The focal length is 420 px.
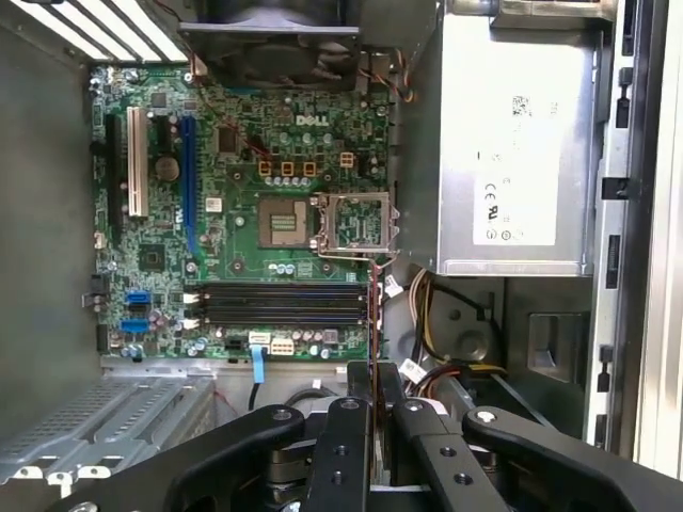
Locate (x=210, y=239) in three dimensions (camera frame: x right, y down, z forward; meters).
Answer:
(-0.110, -0.018, 0.352)

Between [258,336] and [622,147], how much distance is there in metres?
0.282

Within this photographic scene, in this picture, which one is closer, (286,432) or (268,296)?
(286,432)

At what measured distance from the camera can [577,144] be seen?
21.1 cm

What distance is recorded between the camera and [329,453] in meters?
0.088

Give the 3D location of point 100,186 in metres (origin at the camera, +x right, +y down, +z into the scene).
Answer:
(-0.200, -0.062, 0.346)

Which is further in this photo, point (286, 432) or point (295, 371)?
point (295, 371)

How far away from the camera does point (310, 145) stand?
346mm

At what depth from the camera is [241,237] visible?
13.87 inches

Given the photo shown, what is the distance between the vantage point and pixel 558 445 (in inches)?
3.63

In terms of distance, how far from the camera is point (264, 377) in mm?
380

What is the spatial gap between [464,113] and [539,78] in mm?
41

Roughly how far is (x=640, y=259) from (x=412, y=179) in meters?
0.141

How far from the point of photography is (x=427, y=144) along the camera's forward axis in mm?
242

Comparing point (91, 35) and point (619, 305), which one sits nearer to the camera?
point (619, 305)

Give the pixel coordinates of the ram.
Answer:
(374, 319)

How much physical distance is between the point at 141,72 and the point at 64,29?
63 mm

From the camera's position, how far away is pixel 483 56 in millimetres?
206
